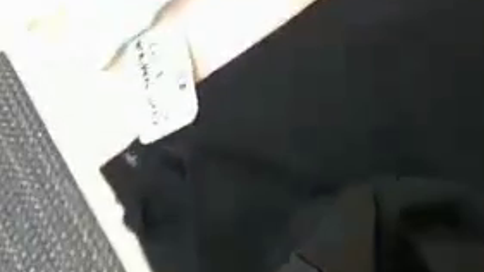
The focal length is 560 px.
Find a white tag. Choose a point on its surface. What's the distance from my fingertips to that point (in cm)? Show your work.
Where the fingertips would meet: at (373, 203), depth ≈ 10.9 cm
White tag: at (157, 54), depth ≈ 24.8 cm
Ahead = object depth - fingertip depth = 24.8 - 10.9 = 13.9 cm
Right of the fingertips ≈ -8.2 cm
Down from the fingertips ≈ -4.3 cm
Straight-line distance = √(ahead² + right² + down²) = √(13.9² + (-8.2)² + (-4.3)²) = 16.7 cm
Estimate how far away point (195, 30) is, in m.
0.237
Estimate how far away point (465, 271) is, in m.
0.069
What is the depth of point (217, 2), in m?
0.231
